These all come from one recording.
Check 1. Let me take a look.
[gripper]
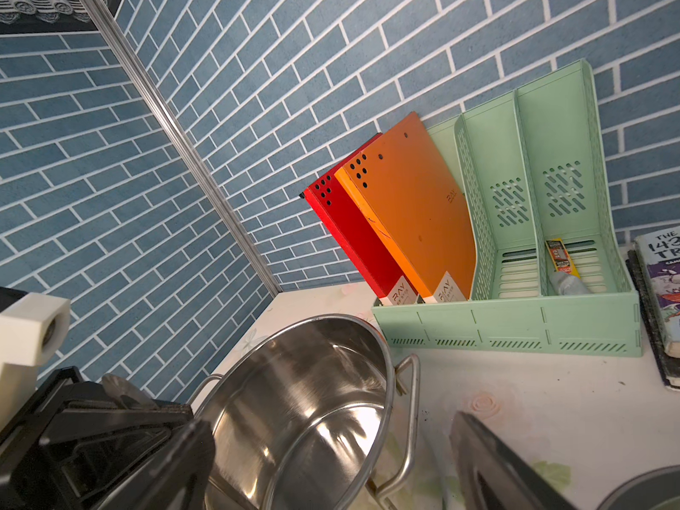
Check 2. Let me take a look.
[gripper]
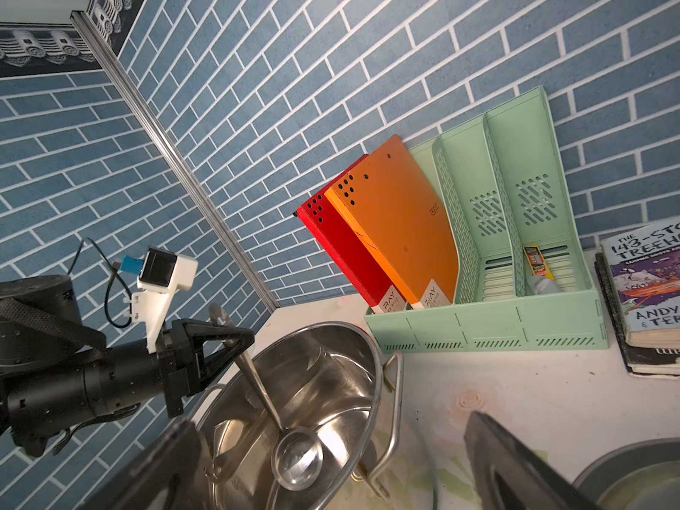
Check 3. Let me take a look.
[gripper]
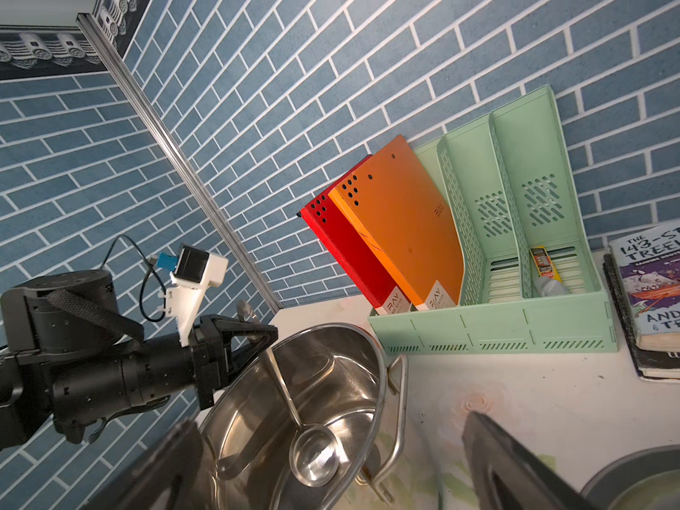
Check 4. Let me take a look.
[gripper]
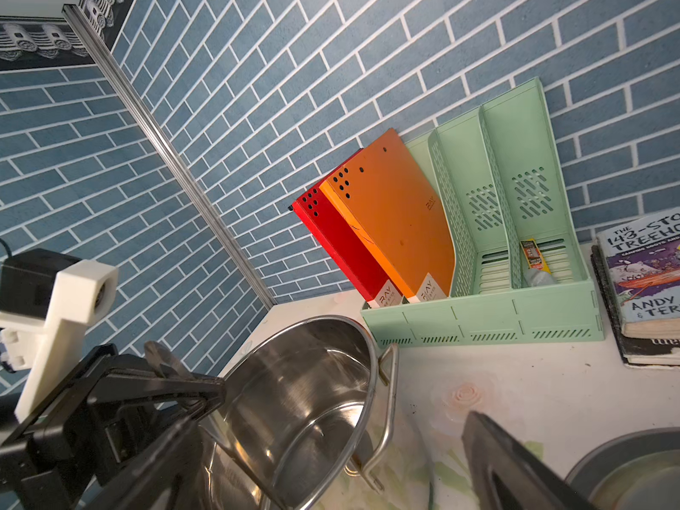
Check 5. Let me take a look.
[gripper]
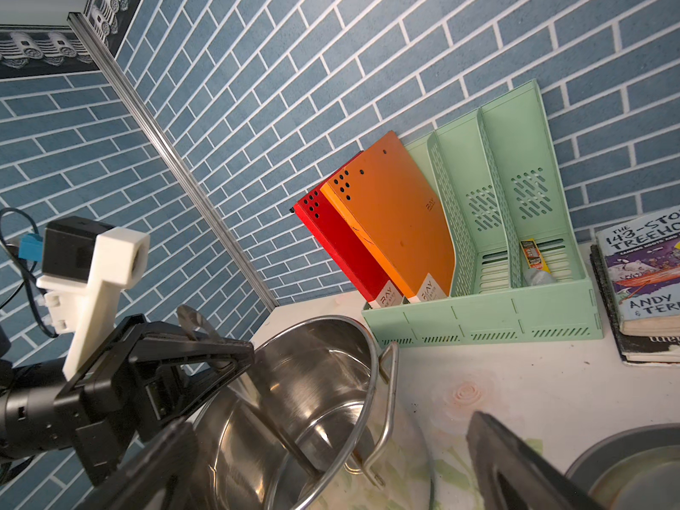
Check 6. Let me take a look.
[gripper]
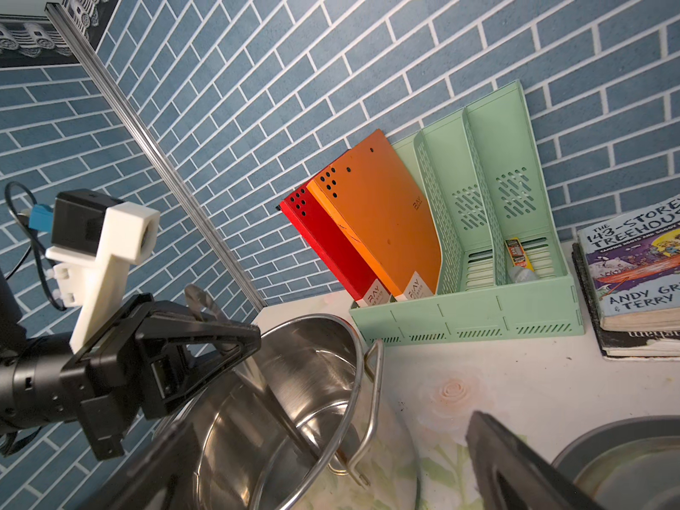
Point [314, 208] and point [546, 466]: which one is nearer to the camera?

point [546, 466]

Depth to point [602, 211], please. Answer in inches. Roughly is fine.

21

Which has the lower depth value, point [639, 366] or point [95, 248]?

point [95, 248]

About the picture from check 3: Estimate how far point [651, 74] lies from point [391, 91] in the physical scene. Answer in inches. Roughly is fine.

14

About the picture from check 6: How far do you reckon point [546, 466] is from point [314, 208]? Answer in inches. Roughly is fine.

17

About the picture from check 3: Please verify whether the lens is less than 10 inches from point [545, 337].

No.

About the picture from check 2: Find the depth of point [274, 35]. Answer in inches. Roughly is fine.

24

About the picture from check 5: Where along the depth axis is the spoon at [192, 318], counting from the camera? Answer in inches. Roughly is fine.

8

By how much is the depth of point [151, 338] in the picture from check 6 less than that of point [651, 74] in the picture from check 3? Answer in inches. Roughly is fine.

9

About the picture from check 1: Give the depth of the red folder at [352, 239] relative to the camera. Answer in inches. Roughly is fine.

18

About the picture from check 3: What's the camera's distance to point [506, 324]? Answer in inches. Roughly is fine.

17

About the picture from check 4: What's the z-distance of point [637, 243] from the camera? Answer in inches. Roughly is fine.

17

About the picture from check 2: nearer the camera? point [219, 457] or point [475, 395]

point [219, 457]

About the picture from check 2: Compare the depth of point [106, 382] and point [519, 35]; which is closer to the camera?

point [106, 382]

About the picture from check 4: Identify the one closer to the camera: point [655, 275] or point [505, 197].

point [655, 275]

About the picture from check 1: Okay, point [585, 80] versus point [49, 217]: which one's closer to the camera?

point [585, 80]

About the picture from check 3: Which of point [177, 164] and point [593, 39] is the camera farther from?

point [177, 164]

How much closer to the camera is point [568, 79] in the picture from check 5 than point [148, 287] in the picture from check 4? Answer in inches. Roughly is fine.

12

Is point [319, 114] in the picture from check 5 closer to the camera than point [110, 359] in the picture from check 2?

No.

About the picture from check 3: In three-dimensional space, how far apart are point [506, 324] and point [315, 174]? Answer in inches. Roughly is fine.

21

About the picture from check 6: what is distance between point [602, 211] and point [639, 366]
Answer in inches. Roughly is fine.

12

